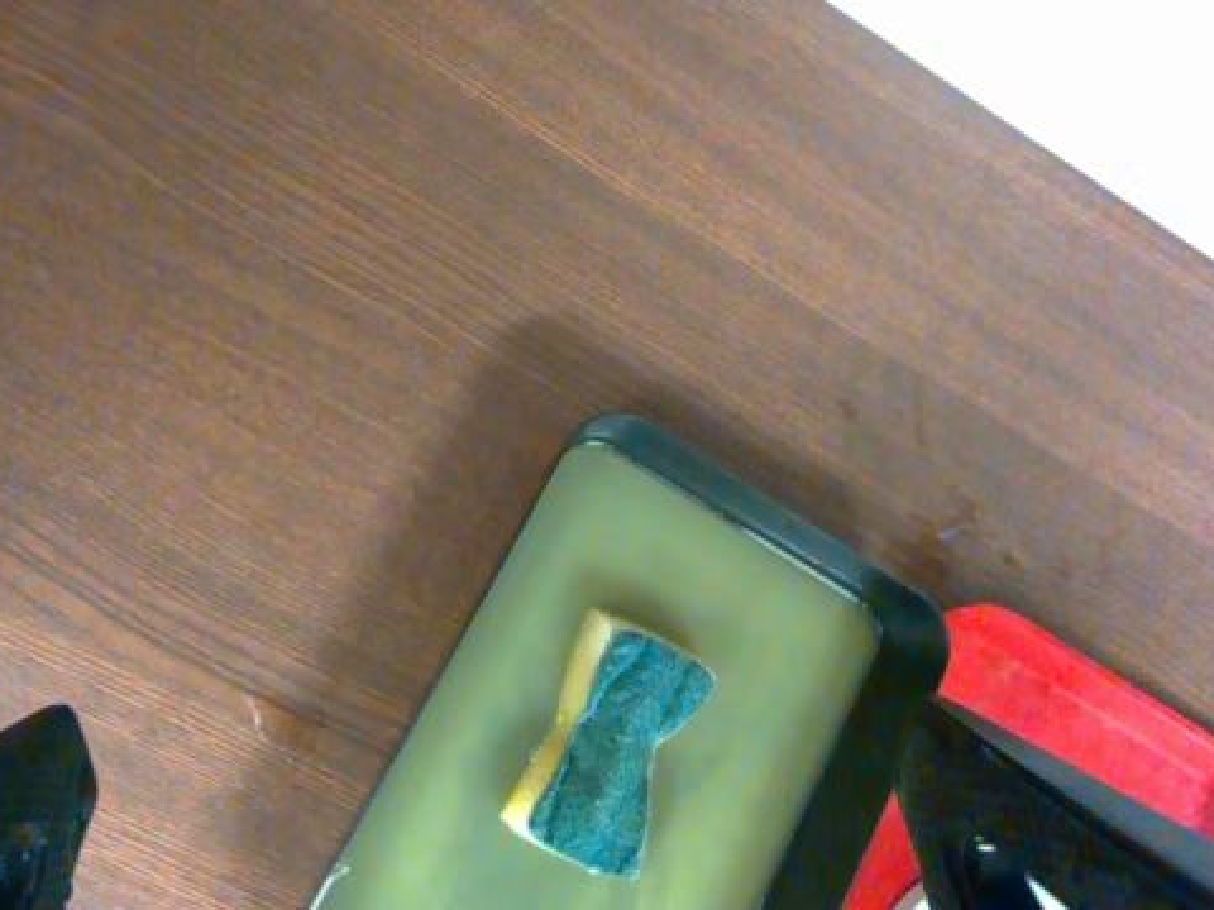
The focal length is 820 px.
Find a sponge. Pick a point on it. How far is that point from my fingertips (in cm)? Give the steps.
Where the fingertips would meet: pixel (493, 747), depth ≈ 9.5 cm
Sponge: pixel (636, 691), depth ≈ 32.6 cm
Ahead = object depth − fingertip depth = 32.6 − 9.5 = 23.1 cm
Right of the fingertips ≈ 5.4 cm
Down from the fingertips ≈ 6.0 cm
Distance = √(ahead² + right² + down²) = √(23.1² + 5.4² + 6.0²) = 24.5 cm
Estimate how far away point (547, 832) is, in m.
0.317
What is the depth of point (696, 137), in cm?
38.4
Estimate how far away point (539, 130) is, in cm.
36.8
